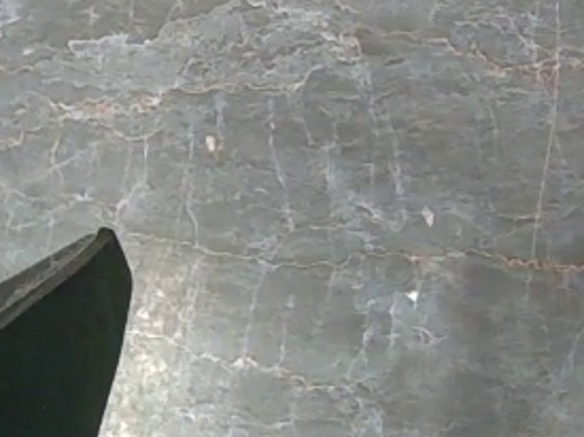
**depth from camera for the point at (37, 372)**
~11.9 cm

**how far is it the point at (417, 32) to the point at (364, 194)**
~5.5 cm

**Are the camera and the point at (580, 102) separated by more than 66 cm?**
no

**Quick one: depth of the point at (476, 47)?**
~28.3 cm

